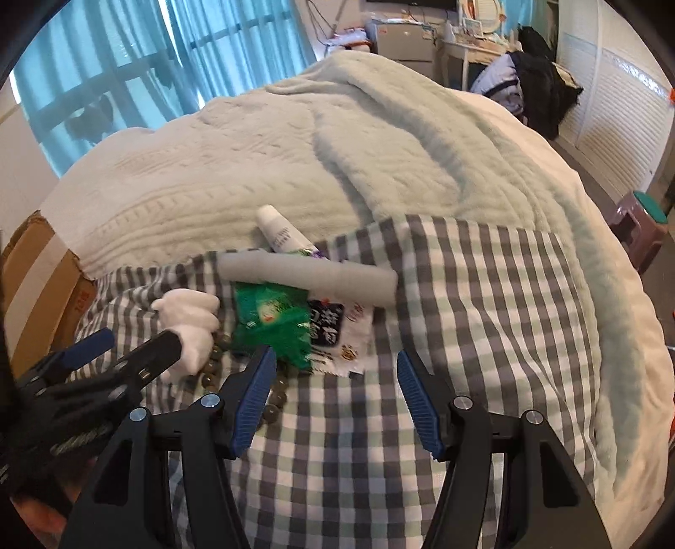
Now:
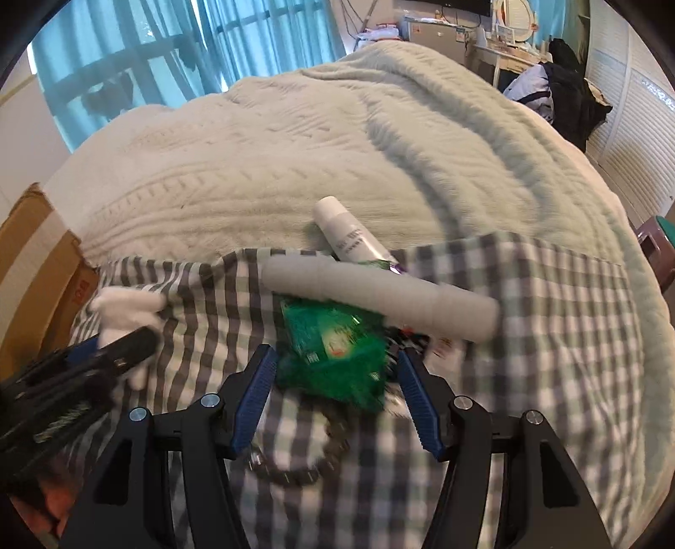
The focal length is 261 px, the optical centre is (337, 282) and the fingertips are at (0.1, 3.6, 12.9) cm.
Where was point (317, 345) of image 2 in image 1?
[254, 315]
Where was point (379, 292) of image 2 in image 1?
[298, 272]
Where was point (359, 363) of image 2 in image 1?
[287, 328]
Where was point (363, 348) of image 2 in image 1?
[289, 316]
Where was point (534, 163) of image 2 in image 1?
[457, 151]
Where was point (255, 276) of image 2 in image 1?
[217, 271]
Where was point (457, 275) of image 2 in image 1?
[362, 255]
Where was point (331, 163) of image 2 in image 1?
[276, 177]
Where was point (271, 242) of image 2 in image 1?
[227, 244]
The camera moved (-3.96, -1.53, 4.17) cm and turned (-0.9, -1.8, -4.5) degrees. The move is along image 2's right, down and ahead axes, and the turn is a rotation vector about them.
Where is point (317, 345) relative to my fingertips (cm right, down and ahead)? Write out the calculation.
Match in image 1: (254, 315)
Lens distortion: small
With the camera's turn undone = (254, 315) rotated by (0.9, 1.8, 4.5) degrees = (261, 304)
Disparity in x = 261 − 317 = -56 px
Pixels from centre = 261 − 337 = -76 px
Depth = (focal length × move right − pixels from centre × move ahead) / disparity = (261 × (-3.96) − (-76) × 4.17) / (-56) = (-1033.56 − (-316.92)) / (-56) = -716.64 / (-56) = 12.8 cm
Right of the camera = (x − centre x) × depth / focal length = (317 − 337) × 12.8 / 261 = -1.0 cm
Down from the camera = (y − centre y) × depth / focal length = (345 − 282) × 12.8 / 261 = 3.1 cm
From the fingertips = (right, down, depth) − fingertips = (-1.0, 3.1, 12.8) − (0.1, 3.6, 12.9) = (-1.1, -0.5, -0.1) cm
Between the fingers? yes
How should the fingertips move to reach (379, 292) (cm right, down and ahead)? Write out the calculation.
Match in image 1: (298, 272)
Lens distortion: small
With the camera's turn undone = (298, 272) rotated by (0.9, 1.8, 4.5) degrees = (307, 265)
Disparity in x = 307 − 379 = -72 px
Pixels from centre = 307 − 337 = -30 px
Depth = (focal length × move right − pixels from centre × move ahead) / disparity = (261 × (-3.96) − (-30) × 4.17) / (-72) = (-1033.56 − (-125.1)) / (-72) = -908.46 / (-72) = 12.6 cm
Right of the camera = (x − centre x) × depth / focal length = (379 − 337) × 12.6 / 261 = 2.0 cm
Down from the camera = (y − centre y) × depth / focal length = (292 − 282) × 12.6 / 261 = 0.5 cm
From the fingertips = (right, down, depth) − fingertips = (2.0, 0.5, 12.6) − (0.1, 3.6, 12.9) = (1.9, -3.1, -0.3) cm
Between the fingers? no
